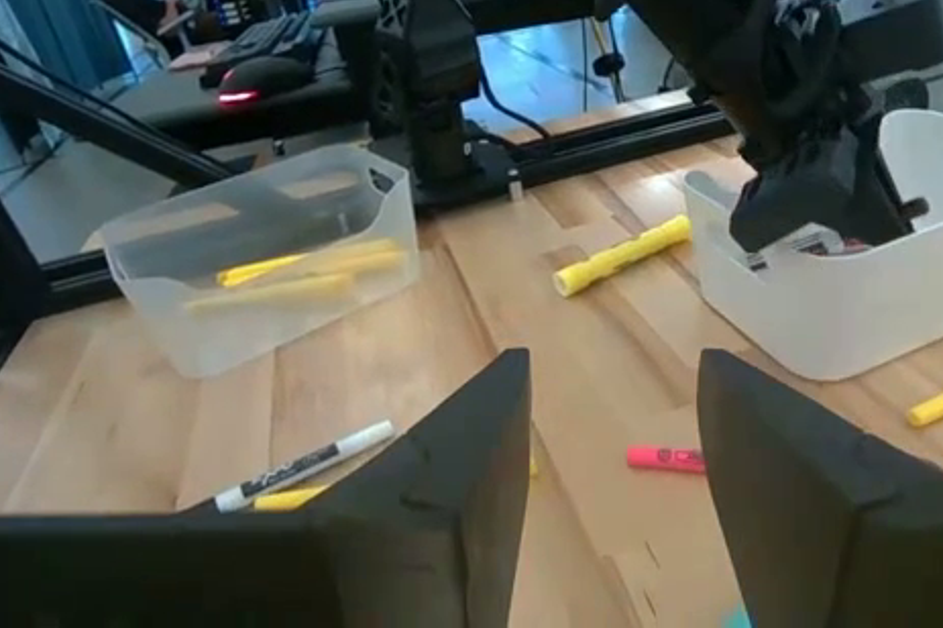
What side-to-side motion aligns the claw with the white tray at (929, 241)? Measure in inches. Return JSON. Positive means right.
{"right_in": 6.6}

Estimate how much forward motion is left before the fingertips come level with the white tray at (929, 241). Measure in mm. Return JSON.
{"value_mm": 201}

